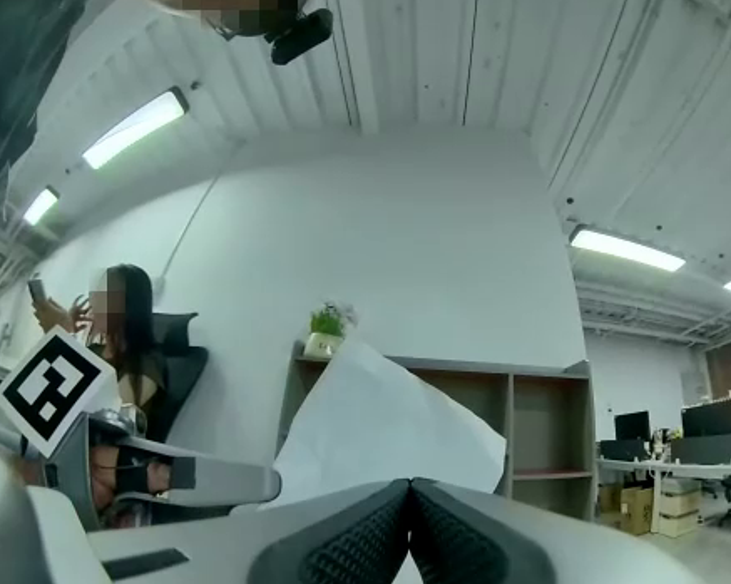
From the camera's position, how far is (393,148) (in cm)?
147.7

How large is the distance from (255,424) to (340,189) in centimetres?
112.2

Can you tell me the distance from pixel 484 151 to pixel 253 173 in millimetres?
1408

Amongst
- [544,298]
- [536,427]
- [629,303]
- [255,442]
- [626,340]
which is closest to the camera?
[536,427]

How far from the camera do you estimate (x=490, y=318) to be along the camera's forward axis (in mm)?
805

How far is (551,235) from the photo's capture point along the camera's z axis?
977 mm

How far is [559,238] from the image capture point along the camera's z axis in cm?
96.2

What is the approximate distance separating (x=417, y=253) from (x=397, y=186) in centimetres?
45.6

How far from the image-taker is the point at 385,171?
134.6cm

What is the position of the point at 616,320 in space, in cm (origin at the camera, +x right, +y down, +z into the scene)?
(407.3, 24.5, 290.9)

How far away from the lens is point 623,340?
117.07 inches

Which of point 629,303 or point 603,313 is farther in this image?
point 603,313

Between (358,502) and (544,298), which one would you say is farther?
(544,298)

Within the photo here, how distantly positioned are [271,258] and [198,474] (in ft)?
3.557

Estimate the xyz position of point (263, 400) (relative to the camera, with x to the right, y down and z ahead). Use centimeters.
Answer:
(-35.9, 35.2, 79.4)

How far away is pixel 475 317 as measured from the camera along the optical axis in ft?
2.682

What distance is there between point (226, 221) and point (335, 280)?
0.811 meters

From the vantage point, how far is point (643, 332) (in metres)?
2.718

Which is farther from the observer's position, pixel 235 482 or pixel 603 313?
pixel 603 313

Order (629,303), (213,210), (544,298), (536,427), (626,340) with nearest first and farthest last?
(536,427) → (544,298) → (213,210) → (629,303) → (626,340)

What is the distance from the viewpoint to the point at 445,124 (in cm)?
160.0

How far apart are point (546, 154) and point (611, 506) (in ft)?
12.507

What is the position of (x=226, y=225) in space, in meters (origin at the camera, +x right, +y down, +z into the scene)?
(-0.744, -0.375, 1.338)
